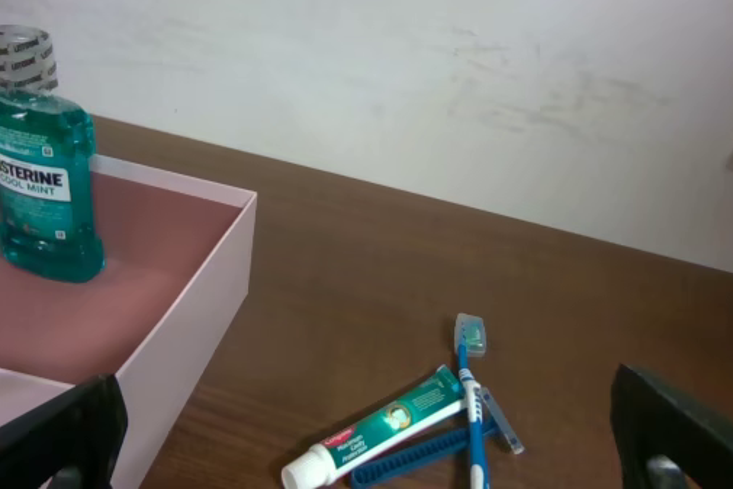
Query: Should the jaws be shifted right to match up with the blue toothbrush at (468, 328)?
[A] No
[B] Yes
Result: [B]
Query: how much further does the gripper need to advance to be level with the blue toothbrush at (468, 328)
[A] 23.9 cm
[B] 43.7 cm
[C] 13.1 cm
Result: [A]
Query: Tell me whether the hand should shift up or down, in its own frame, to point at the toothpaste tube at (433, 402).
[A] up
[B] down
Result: [B]
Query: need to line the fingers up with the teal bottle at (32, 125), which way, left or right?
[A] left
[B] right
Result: [A]
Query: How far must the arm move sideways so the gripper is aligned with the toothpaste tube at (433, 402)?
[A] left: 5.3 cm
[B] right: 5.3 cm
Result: [B]
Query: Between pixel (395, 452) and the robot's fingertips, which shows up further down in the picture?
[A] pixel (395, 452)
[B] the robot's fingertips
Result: [A]
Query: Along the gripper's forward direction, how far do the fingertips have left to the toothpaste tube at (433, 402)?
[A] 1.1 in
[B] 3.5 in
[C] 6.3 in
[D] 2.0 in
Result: [C]
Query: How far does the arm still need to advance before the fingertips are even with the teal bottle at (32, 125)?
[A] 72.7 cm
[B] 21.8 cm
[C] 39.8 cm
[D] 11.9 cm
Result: [B]
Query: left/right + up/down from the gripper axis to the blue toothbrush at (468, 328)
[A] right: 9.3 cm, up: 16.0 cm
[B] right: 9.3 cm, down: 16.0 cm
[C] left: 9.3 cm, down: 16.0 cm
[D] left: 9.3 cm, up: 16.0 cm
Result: [B]
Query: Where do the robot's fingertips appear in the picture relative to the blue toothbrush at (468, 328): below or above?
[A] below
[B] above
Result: [A]
